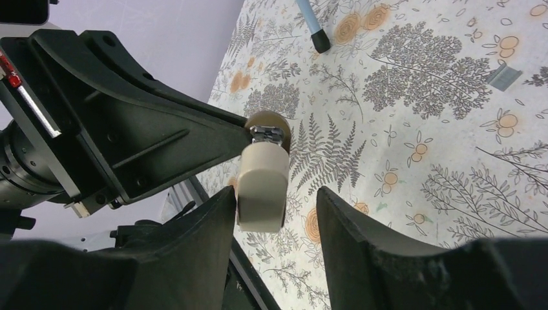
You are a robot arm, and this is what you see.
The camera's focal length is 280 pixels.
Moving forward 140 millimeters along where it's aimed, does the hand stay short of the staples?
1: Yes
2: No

2

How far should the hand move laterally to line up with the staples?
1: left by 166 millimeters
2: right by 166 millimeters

2

